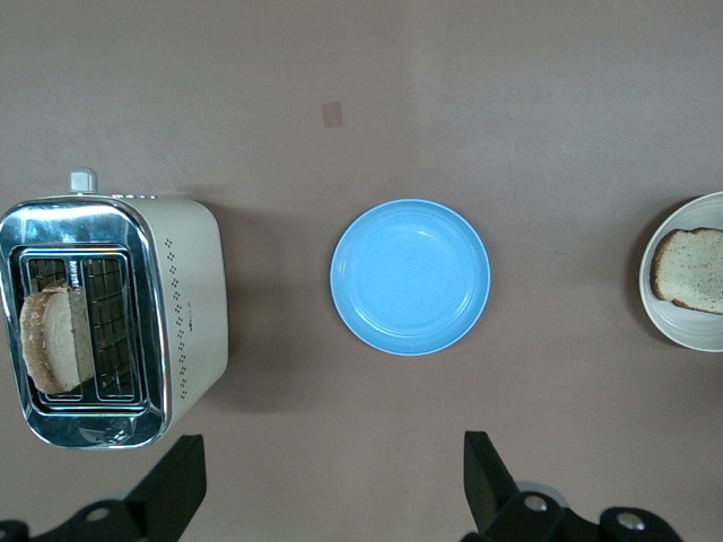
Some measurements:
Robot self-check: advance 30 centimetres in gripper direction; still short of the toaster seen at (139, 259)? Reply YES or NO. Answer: NO
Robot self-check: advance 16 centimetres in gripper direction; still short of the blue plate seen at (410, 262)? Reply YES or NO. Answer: YES
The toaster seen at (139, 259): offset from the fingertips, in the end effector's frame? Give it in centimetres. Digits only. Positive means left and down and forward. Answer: [19.6, -5.7, 23.9]
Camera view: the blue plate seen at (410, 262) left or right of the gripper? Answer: right
